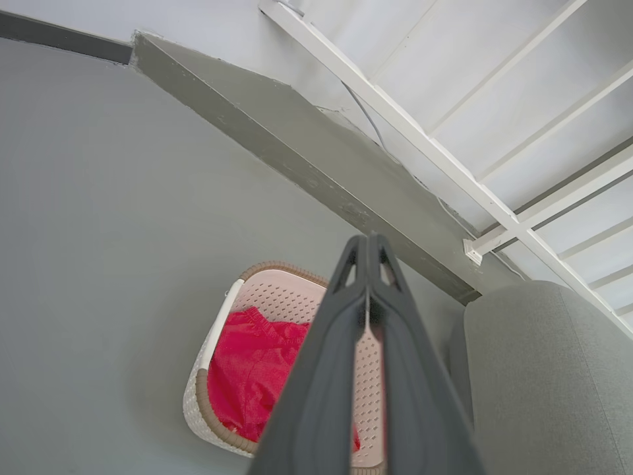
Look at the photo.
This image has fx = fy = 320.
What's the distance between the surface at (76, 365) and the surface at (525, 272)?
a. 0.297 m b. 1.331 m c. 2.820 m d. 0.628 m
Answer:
b.
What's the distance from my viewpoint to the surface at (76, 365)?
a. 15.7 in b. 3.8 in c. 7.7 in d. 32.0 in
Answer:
a.
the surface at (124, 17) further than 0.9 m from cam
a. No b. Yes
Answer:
a.
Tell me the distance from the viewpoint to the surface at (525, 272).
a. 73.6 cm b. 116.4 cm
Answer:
b.
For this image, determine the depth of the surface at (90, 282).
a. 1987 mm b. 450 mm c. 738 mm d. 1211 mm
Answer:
b.
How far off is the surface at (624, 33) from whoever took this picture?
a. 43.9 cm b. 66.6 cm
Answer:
b.
